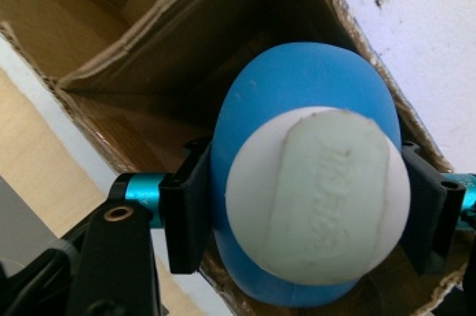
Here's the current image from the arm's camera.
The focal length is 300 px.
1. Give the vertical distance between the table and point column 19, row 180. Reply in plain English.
It's 0.0 cm up.
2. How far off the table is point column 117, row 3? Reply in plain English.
It's 2.1 cm up.
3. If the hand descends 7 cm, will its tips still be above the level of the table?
Yes
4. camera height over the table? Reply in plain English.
The camera is at 27.3 cm.
